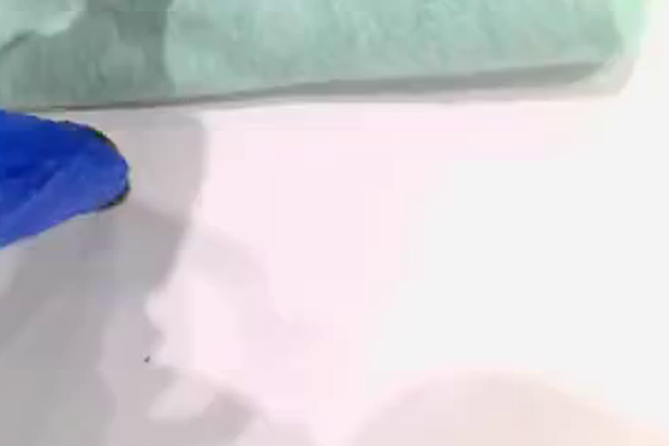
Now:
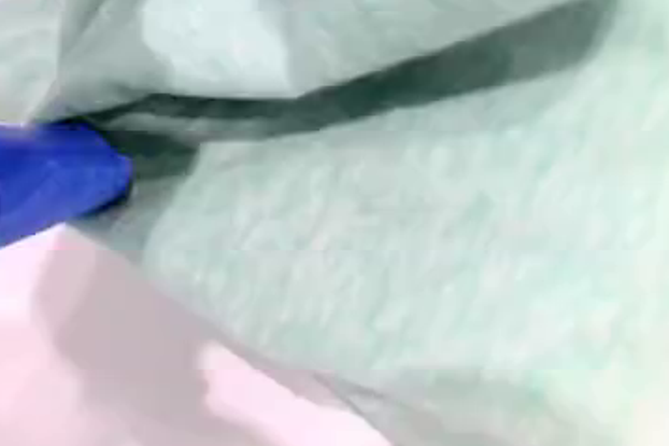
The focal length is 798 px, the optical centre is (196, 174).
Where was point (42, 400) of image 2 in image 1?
out of view
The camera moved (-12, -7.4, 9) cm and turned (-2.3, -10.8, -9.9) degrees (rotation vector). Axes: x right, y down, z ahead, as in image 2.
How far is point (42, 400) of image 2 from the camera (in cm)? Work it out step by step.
Same point in image 1: out of view, so can't triangulate
Depth by eye ≈ 18.5 cm
